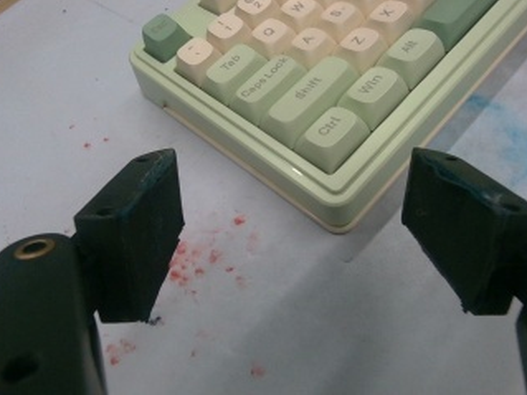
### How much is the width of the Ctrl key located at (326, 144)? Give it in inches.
around 0.9 inches

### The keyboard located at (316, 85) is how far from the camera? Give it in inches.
around 5.4 inches

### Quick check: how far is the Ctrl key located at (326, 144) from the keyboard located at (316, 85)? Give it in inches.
around 1.1 inches

